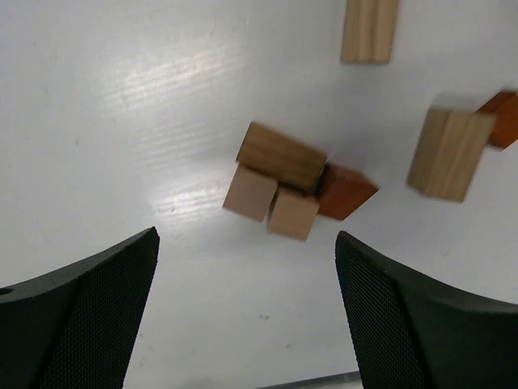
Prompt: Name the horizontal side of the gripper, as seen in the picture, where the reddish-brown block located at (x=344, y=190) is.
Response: right

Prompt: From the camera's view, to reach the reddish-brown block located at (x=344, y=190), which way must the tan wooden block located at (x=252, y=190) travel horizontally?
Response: right

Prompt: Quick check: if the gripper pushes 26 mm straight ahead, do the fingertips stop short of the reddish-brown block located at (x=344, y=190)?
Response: Yes.

